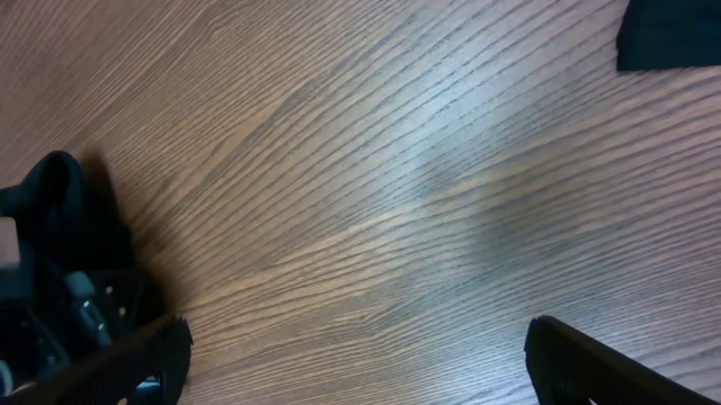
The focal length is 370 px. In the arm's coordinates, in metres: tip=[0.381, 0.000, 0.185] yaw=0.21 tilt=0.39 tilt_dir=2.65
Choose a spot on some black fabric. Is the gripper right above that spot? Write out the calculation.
Black fabric: at (669, 34)
Going straight down, the gripper lands at: (434, 203)
Error right in the image ≈ 0.131 m
Error up in the image ≈ 0.110 m
Image right, in the arm's axes = (cos(yaw), sin(yaw)) = (cos(0.21), sin(0.21)) = (0.978, 0.208)
Image up, in the arm's axes = (-sin(yaw), cos(yaw)) = (-0.208, 0.978)
Move = error right × image right + error up × image up = 0.131 × (0.978, 0.208) + 0.110 × (-0.208, 0.978) = (0.105, 0.135) m
Target = tip + move = (0.381, 0.000) + (0.105, 0.135) = (0.486, 0.135) m
Length of the move = √(0.105² + 0.135²) = 0.171 m
Lined up (within 0.02 m)? 0.171 ≥ 0.02, so no
